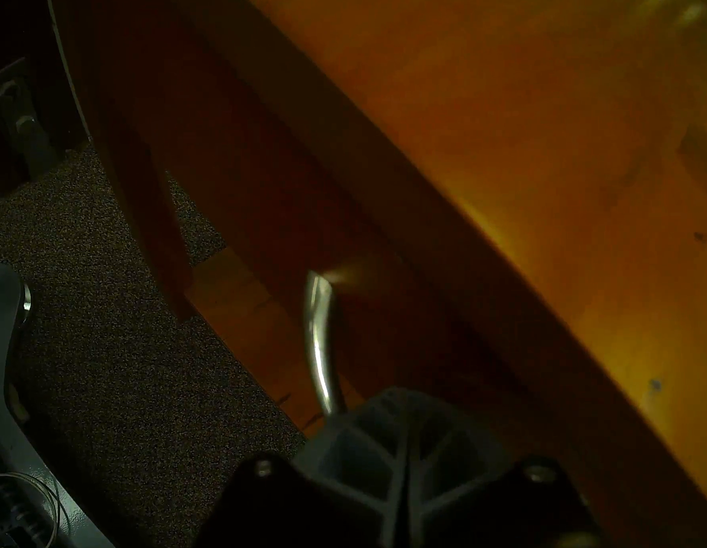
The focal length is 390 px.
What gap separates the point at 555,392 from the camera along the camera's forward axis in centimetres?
5.7

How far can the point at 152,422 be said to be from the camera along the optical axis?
1.820 feet

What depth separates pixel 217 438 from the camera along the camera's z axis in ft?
1.86

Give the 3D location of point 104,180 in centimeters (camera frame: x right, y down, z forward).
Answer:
(-44.4, -16.6, 67.9)

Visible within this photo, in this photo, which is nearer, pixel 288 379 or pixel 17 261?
pixel 288 379

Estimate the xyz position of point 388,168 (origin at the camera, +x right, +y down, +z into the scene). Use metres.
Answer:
(0.005, -0.016, 0.057)

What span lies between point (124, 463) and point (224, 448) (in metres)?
0.14

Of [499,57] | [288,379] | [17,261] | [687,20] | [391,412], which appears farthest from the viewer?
[17,261]

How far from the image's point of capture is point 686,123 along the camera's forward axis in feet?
0.29

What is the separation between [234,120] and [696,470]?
0.384 ft

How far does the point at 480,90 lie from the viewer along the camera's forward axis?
64 millimetres

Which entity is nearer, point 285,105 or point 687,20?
point 285,105

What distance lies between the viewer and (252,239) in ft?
0.45

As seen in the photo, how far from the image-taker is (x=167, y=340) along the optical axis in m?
0.60

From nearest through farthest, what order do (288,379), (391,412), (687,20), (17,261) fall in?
1. (391,412)
2. (687,20)
3. (288,379)
4. (17,261)

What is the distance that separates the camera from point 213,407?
584 mm

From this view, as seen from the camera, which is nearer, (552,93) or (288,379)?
(552,93)

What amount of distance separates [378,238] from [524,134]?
0.03 m

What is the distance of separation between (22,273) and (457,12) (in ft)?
2.47

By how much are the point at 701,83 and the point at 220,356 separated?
0.64 meters

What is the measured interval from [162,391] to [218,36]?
0.61m

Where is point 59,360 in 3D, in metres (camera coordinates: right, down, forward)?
(-0.442, 0.126, 0.552)

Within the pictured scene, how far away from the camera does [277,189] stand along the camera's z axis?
0.327 ft
